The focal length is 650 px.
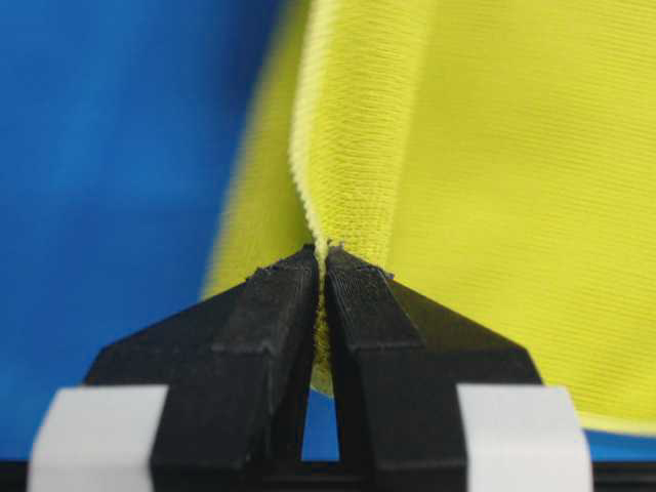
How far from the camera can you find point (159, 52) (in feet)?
0.67

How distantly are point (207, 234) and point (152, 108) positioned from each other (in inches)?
1.73

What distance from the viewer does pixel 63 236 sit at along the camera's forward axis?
0.20 m

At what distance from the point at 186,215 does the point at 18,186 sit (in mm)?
54

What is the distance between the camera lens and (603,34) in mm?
171

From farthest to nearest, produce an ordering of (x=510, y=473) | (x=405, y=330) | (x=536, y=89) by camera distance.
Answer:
(x=536, y=89), (x=405, y=330), (x=510, y=473)

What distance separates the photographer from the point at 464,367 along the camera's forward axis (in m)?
0.07

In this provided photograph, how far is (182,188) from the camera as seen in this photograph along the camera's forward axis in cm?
19.5

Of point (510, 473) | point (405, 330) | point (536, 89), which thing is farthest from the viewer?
point (536, 89)

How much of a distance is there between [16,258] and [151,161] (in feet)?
0.16

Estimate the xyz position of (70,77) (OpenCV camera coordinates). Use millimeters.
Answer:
(-77, -52, 205)

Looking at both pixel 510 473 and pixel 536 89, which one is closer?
pixel 510 473

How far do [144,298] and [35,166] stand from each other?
0.180 ft

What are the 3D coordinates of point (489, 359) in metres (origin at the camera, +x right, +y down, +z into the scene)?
(0.020, 0.014, 0.076)

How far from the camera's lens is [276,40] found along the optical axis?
7.89 inches

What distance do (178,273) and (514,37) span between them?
113 mm

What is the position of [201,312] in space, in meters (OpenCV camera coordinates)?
(-0.017, 0.010, 0.095)

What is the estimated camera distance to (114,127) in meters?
0.20

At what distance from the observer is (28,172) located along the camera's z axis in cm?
20.0

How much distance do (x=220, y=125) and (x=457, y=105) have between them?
7.1 centimetres

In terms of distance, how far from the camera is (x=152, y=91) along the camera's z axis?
0.661ft

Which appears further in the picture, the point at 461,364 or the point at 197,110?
the point at 197,110

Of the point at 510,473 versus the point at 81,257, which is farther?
the point at 81,257
